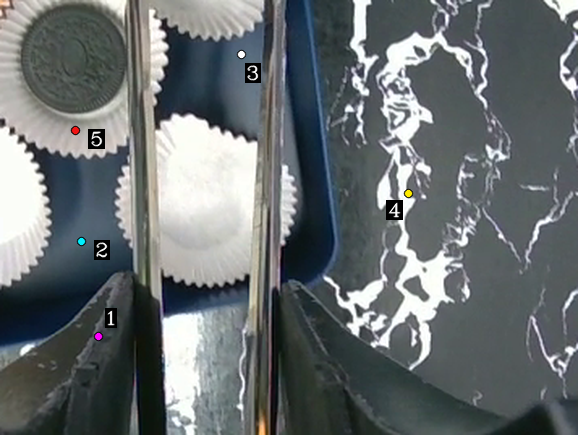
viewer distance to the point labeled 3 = 29.0 centimeters.
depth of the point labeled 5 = 26.2 centimeters.
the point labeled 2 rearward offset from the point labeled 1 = 18.6 centimeters.
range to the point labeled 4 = 32.6 centimeters.
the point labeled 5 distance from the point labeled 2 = 5.6 centimeters.
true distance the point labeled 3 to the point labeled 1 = 20.9 centimeters.
